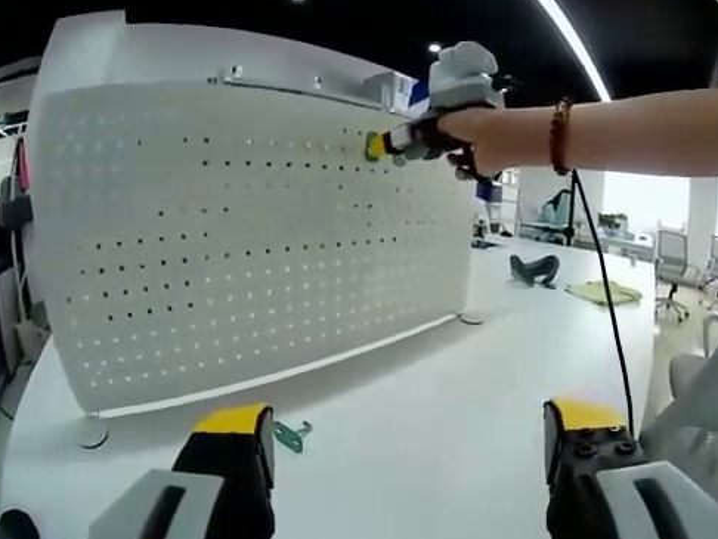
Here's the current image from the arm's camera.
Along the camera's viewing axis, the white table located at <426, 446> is 29 cm out.
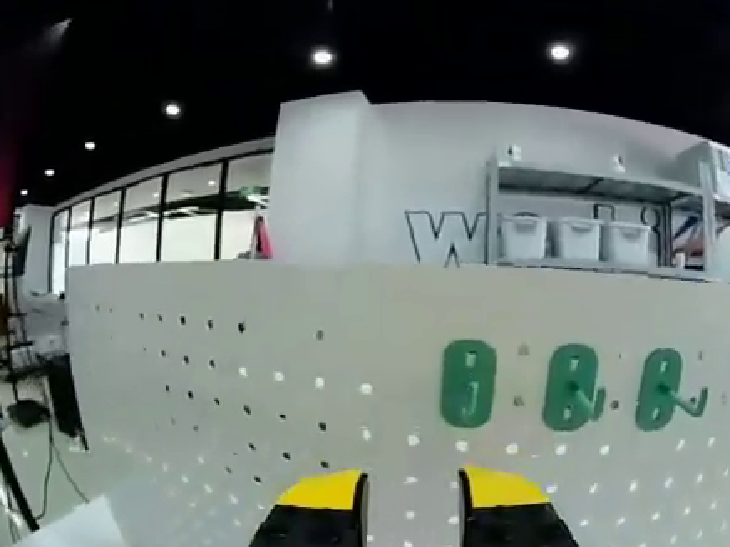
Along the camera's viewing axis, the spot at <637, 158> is 212 cm out.
